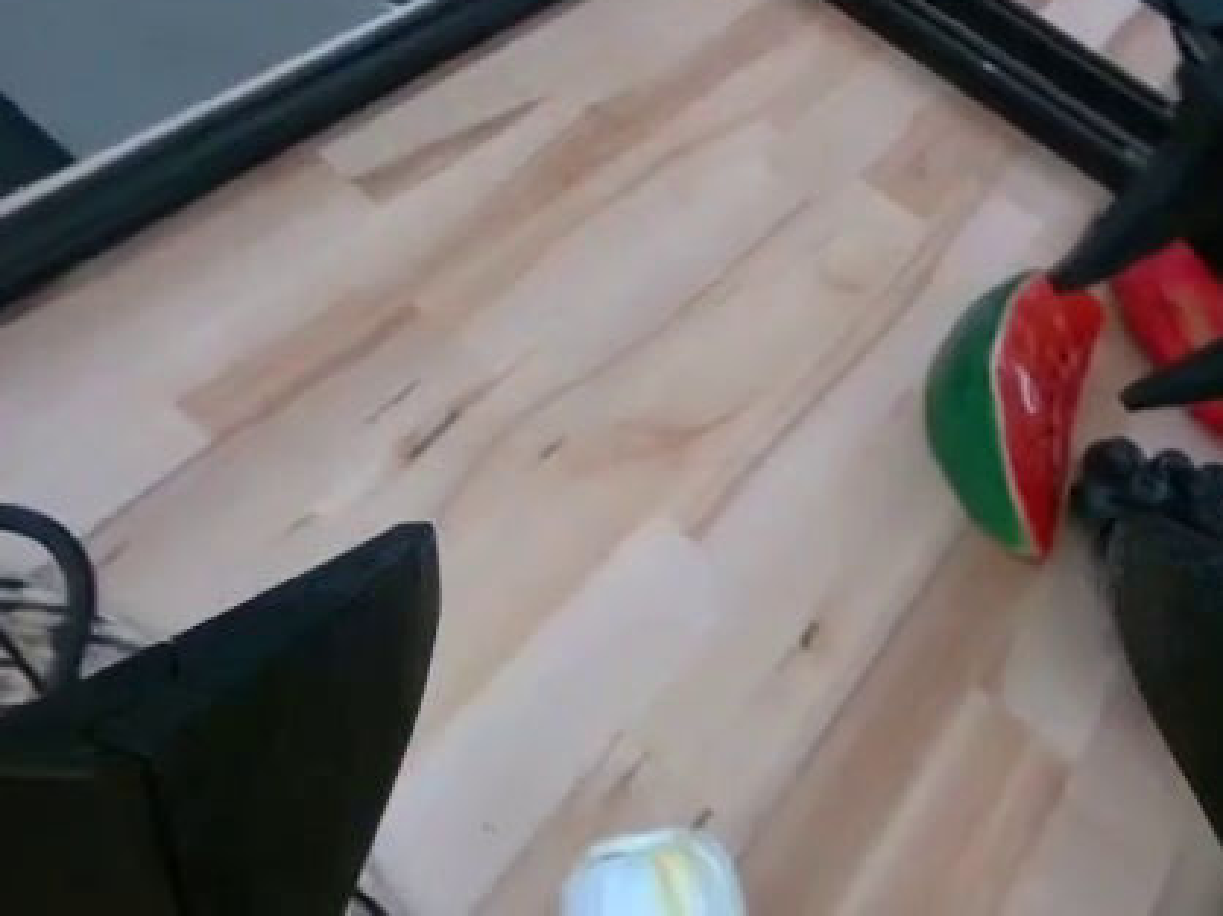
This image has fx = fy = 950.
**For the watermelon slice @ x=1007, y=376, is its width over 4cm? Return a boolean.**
True

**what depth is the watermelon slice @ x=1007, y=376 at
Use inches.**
Roughly 15.1in

